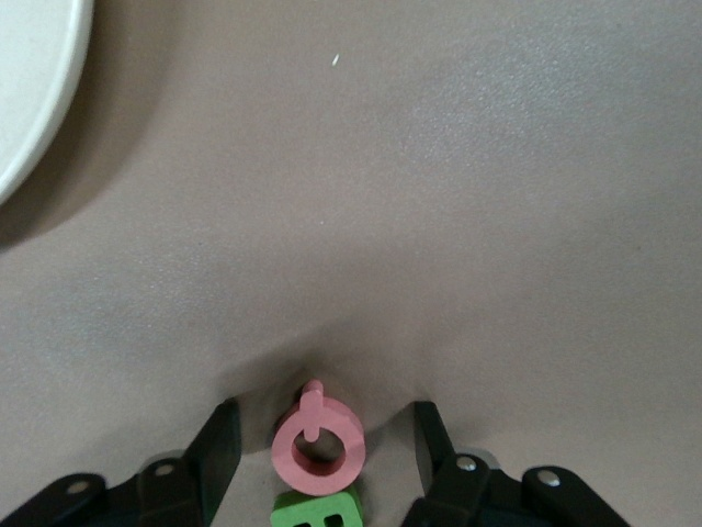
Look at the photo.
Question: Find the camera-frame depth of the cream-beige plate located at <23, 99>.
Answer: 5.0 inches.

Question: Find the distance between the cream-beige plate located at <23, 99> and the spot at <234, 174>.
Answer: 2.5 inches.

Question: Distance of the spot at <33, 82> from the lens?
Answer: 5.0 inches.

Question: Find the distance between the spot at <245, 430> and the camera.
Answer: 6.1 inches.

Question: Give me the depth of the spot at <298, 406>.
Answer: 5.7 inches.

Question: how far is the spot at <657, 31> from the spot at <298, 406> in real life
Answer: 6.7 inches.

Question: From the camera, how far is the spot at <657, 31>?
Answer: 5.3 inches.

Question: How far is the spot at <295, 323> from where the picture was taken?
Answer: 5.9 inches.

